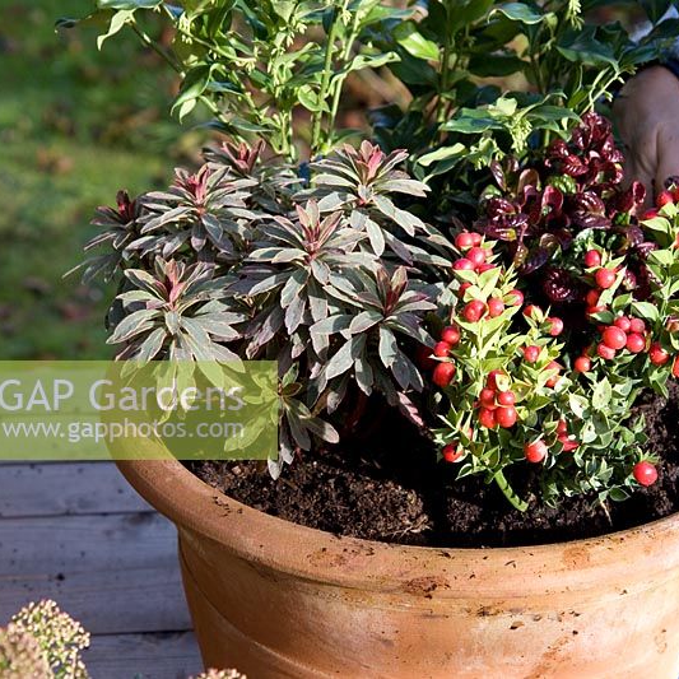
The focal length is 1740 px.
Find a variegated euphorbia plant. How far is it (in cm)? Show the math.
Location: (279, 278)
Edge pixels: (88, 245), (435, 306)
Apparent size = sqrt((435 - 88)^2 + (306 - 245)^2) = 352 px
True size ≈ 22.0 cm
Distance from the camera = focal length * true size / apparent size = 1740 * 22.0 / 352 = 108.8 cm
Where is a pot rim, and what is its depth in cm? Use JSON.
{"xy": [482, 562], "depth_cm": 100.3}
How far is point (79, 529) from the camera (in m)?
1.37
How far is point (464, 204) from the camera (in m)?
1.22
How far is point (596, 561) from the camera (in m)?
1.01
